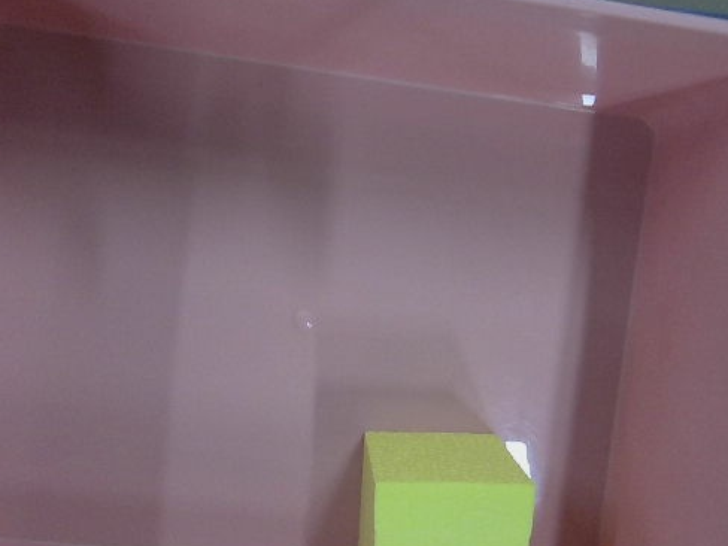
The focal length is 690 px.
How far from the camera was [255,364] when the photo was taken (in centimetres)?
31.2

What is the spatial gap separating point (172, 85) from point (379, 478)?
0.613 ft

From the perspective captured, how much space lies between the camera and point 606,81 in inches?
10.80

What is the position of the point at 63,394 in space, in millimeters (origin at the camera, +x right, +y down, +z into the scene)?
(-131, 53, 308)

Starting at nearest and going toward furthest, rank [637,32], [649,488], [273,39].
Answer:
[637,32] → [273,39] → [649,488]

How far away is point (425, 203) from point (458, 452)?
11.0cm

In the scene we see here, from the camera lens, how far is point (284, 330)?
312 millimetres

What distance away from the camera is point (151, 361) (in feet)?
1.014

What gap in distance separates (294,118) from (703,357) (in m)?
0.196

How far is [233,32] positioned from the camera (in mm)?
272

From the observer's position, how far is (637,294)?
320 millimetres

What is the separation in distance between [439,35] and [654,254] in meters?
0.146

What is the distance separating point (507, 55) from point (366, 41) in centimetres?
5.4

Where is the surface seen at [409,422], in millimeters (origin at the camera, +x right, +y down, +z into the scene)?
(21, 69, 318)

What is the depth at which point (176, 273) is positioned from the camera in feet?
1.009

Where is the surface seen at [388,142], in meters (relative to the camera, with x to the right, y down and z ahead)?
(0.011, -0.059, 0.310)

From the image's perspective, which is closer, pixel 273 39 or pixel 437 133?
pixel 273 39

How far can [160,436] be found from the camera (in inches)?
12.24

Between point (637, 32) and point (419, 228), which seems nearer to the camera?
point (637, 32)

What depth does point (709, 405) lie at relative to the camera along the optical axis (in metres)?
0.262

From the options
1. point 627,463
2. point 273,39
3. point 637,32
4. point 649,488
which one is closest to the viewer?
point 637,32

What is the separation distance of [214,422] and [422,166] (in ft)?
0.486

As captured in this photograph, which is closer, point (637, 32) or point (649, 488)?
point (637, 32)
